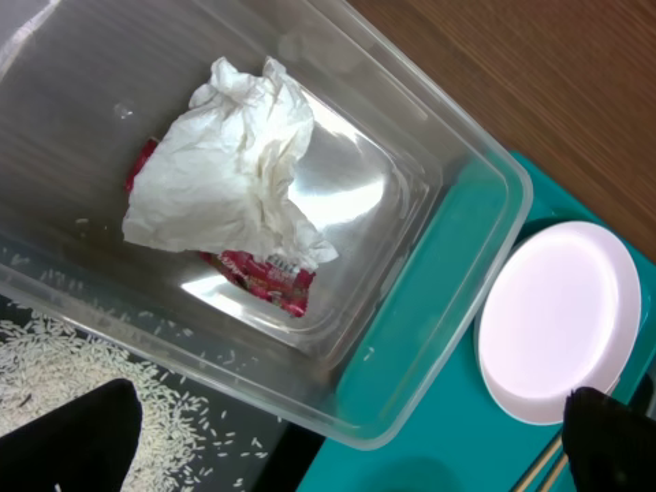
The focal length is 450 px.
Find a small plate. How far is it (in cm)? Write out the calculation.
Position in the image: (561, 315)
Endpoints: (514, 415), (606, 229)
Size in pixels = √((606 − 514)² + (415 − 229)²) = 208 px
Real size ≈ 18.9 cm
Depth = focal length × real size / size in pixels = 450 × 18.9 / 208 = 40.9 cm
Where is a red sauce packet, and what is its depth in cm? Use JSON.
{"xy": [275, 280], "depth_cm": 27.6}
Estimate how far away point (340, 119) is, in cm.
31.5
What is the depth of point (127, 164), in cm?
27.6
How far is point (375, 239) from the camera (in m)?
0.339
